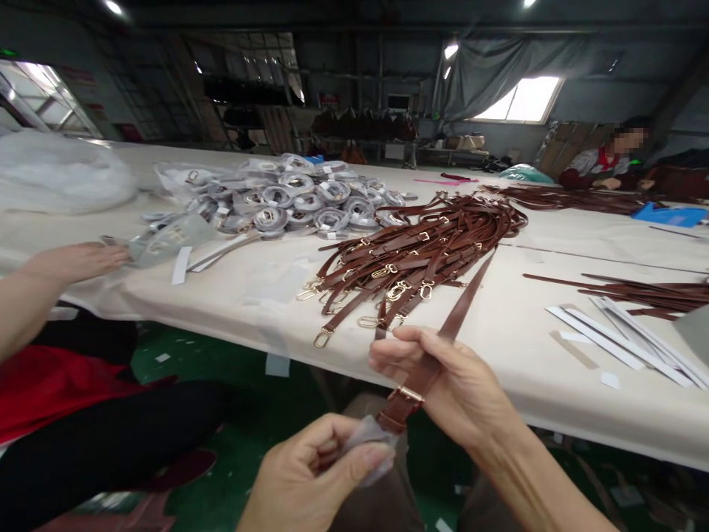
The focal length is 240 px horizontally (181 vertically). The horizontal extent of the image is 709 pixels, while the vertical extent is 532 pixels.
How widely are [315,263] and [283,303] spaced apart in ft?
0.53

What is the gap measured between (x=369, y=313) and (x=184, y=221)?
58.6 centimetres

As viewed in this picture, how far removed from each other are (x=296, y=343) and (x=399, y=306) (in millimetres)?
216

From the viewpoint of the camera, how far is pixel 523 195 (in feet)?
3.83

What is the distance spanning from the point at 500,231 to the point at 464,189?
818 millimetres

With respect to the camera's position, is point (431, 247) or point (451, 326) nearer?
point (451, 326)

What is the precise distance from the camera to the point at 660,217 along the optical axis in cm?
78.2

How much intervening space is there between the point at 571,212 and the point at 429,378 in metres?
1.22

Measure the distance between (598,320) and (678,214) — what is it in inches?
40.37

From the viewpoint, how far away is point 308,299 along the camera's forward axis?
51.4cm

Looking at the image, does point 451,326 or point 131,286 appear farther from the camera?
point 131,286

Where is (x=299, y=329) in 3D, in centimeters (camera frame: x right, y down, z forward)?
(-9.5, 15.6, 46.8)

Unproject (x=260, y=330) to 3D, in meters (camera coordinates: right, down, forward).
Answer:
(-0.176, 0.167, 0.511)

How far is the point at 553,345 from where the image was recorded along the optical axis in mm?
369

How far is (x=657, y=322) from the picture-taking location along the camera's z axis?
380 millimetres

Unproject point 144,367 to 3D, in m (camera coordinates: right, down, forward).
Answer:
(-0.869, 0.575, 1.214)

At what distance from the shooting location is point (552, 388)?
321mm

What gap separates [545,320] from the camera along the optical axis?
415mm

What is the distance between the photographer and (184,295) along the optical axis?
1.891ft

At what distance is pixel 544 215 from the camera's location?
34.25 inches
